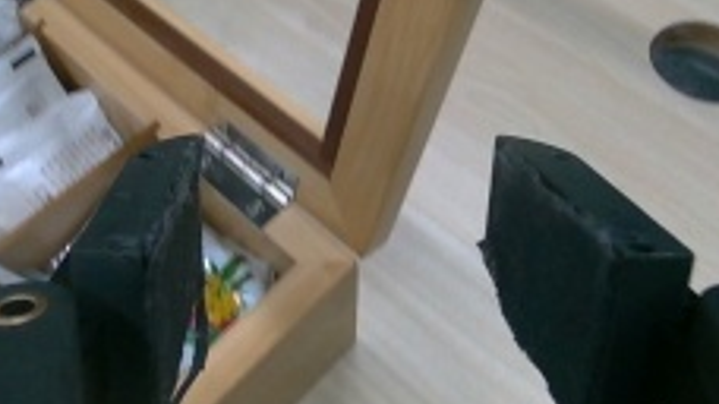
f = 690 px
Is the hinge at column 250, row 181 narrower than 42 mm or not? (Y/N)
Y
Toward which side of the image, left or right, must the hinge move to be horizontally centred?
right
